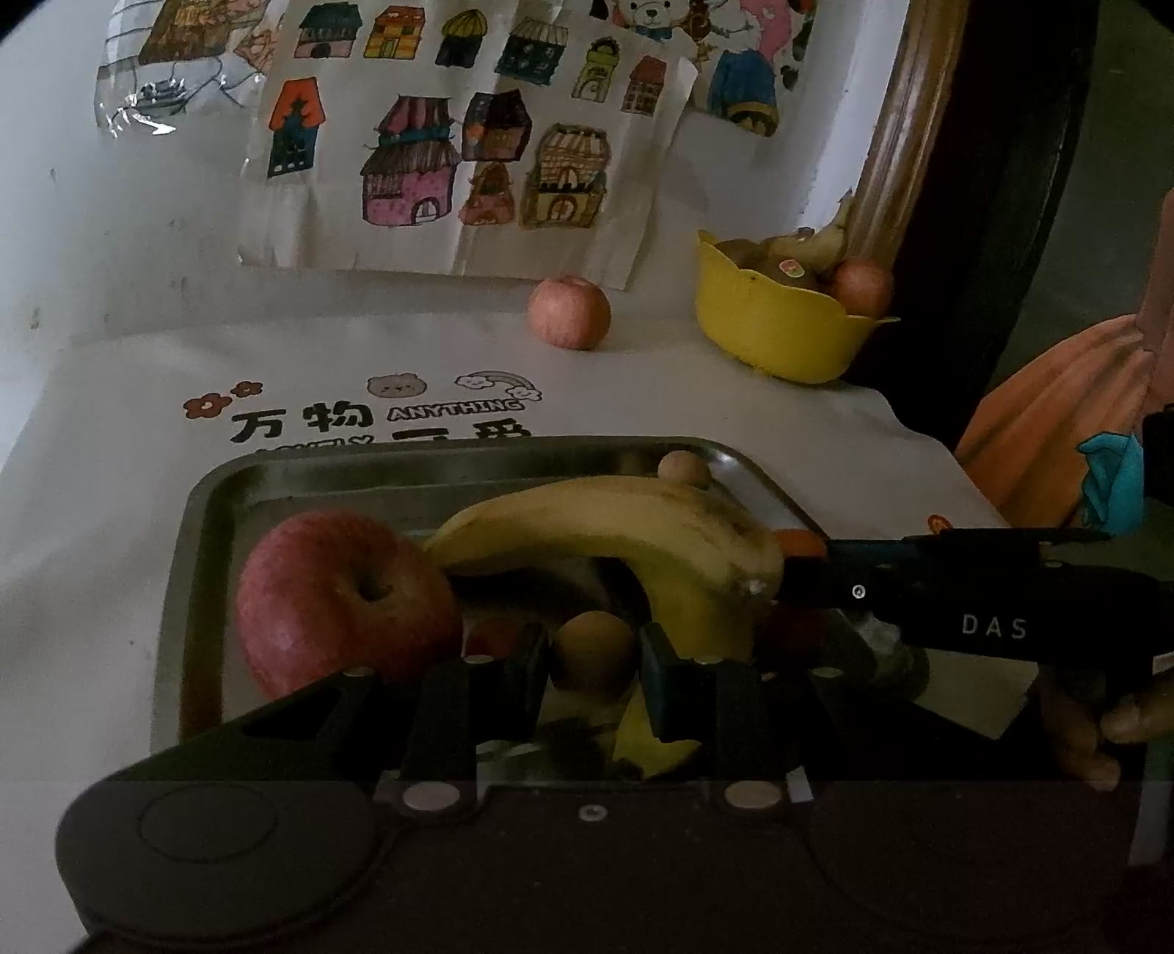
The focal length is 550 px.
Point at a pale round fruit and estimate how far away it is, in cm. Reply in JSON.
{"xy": [690, 465], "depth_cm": 29.8}
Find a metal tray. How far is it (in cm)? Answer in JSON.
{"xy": [409, 485], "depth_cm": 26.1}
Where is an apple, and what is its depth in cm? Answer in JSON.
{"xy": [332, 591], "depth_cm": 13.1}
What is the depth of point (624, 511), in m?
0.193
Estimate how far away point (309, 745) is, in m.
0.067
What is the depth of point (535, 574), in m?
0.233
